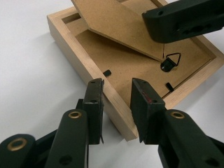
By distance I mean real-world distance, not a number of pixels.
the spot at pixel x=171, y=21–the spot at pixel x=134, y=33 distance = 1.8 inches.
the spot at pixel x=26, y=116 / the spot at pixel x=98, y=25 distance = 3.4 inches.
depth at the spot at pixel x=98, y=25 = 4.2 inches.
closest to lens, the spot at pixel x=171, y=21 or the spot at pixel x=26, y=116 = The spot at pixel x=171, y=21.
viewer distance to the spot at pixel x=168, y=55 = 5.4 inches.
the spot at pixel x=106, y=132 z distance from camera = 4.8 inches.
distance from the spot at pixel x=106, y=132 to the spot at pixel x=168, y=55 = 3.3 inches.
the spot at pixel x=134, y=33-the spot at pixel x=55, y=45 closer to camera = The spot at pixel x=134, y=33.
